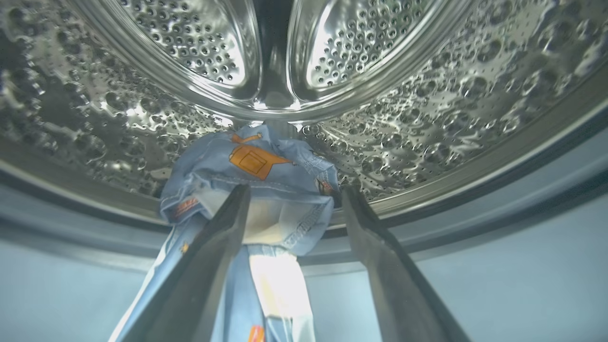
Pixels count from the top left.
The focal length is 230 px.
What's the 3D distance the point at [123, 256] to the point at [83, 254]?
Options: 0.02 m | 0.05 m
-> 0.02 m
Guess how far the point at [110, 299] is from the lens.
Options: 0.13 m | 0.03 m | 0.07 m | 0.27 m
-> 0.13 m
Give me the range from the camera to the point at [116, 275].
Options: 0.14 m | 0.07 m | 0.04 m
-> 0.14 m
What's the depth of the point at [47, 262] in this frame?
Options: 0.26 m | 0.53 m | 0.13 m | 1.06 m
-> 0.13 m
